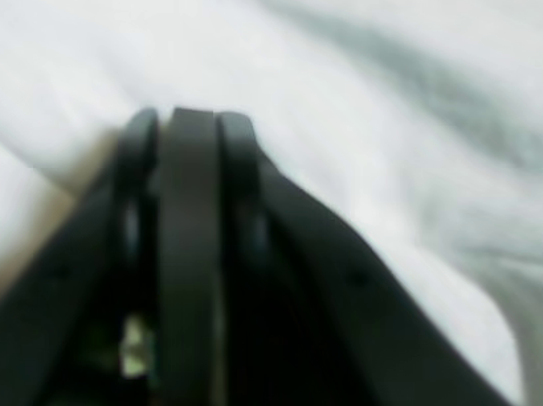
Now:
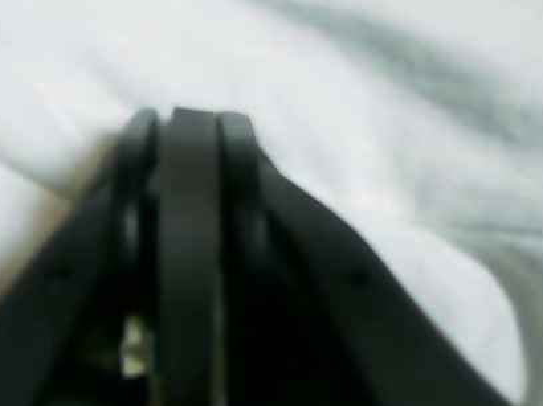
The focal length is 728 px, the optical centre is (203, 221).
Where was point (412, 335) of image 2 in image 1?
on the gripper
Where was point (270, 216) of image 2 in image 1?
on the gripper
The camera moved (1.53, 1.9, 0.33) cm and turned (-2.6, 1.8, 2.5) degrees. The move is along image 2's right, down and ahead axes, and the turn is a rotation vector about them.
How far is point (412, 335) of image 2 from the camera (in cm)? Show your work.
Match in image 1: it moves with the camera, so can't triangulate
Depth ≈ 7.3 cm
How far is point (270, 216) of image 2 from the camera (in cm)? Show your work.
Match in image 1: it moves with the camera, so can't triangulate
Depth ≈ 9.3 cm
